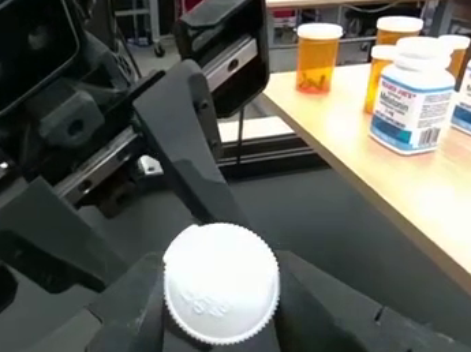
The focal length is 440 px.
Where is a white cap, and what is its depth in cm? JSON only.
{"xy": [221, 284], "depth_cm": 9.7}
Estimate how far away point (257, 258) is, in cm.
9.8
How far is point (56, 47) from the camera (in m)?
0.150
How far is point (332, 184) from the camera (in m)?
0.595
